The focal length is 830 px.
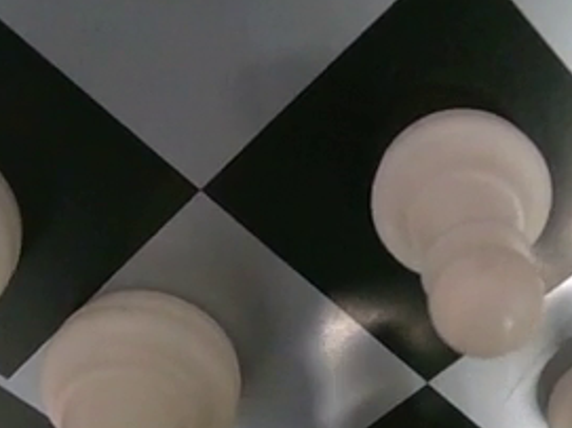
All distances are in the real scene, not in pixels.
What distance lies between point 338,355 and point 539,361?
0.021m

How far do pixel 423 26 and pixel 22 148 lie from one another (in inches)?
1.46

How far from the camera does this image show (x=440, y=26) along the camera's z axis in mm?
70

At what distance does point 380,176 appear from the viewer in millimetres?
73

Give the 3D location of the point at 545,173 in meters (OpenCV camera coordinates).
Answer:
(0.023, -0.004, 0.071)

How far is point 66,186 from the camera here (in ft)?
0.261

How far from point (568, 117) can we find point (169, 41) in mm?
35

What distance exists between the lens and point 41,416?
9.2 cm

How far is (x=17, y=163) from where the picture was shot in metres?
0.079

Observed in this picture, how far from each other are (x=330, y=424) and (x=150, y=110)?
0.039m

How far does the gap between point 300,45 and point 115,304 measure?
0.031 meters

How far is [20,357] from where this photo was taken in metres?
0.089

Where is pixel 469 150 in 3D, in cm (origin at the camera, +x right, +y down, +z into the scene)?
(1.5, -0.5, 6.8)

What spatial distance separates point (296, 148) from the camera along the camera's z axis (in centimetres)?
7.6

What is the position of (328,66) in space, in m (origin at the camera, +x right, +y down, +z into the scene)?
(0.004, -0.012, 0.072)

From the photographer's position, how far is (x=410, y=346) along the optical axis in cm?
8.5

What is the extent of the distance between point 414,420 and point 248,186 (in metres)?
0.033

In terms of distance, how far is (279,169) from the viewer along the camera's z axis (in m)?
0.077
